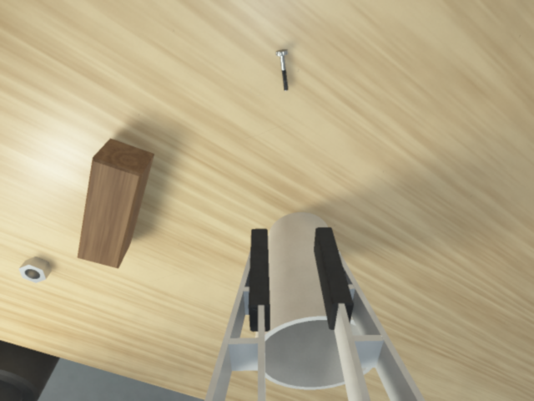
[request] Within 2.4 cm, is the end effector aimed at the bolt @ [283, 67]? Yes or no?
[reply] No.
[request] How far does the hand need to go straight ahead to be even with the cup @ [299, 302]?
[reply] 2.0 cm.
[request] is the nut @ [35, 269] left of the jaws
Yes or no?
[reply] Yes.
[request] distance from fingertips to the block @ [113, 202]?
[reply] 14.1 cm.
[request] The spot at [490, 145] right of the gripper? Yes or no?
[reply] Yes.
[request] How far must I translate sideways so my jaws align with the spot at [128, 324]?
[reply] 14.8 cm to the left.
